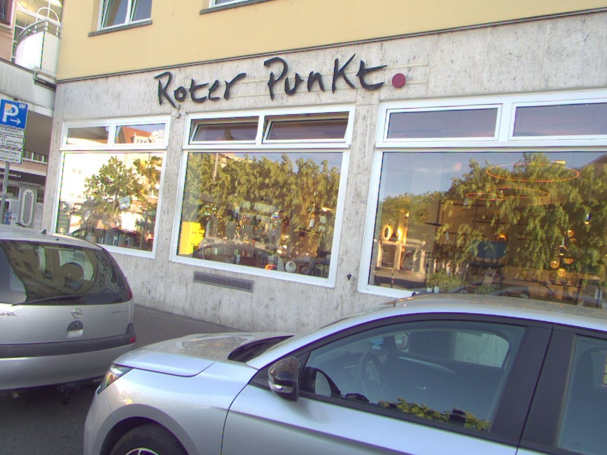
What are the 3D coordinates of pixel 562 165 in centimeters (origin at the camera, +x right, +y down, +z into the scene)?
(346, -79, 638)

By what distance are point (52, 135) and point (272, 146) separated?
778 centimetres

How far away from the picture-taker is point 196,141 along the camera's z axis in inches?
330

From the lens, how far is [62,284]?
11.3 feet

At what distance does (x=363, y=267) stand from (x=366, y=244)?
32 cm

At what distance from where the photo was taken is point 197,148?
8.03 m

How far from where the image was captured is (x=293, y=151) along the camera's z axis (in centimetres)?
715

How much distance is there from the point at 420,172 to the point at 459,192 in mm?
3767

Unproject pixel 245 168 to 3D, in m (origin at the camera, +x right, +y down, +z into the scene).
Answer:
(-2.07, -1.98, 16.13)

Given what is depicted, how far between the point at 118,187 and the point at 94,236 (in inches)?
74.0

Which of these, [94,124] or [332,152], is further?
[94,124]

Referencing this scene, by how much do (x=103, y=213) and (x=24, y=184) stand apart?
736 inches

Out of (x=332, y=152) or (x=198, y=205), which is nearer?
(x=332, y=152)

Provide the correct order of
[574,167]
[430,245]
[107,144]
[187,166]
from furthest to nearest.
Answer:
[430,245] > [107,144] > [187,166] > [574,167]

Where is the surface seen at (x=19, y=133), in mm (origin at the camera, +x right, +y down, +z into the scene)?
(-4719, -1507, 7418)

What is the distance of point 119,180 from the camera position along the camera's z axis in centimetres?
1134

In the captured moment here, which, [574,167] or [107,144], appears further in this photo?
[107,144]

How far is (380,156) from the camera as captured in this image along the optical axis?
6538 millimetres

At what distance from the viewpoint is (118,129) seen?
9.17 metres

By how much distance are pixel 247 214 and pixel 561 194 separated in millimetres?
19771

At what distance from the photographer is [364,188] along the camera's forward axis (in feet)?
21.4

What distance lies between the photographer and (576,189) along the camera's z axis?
12509 millimetres

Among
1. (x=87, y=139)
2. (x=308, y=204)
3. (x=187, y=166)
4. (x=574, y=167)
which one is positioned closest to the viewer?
(x=574, y=167)
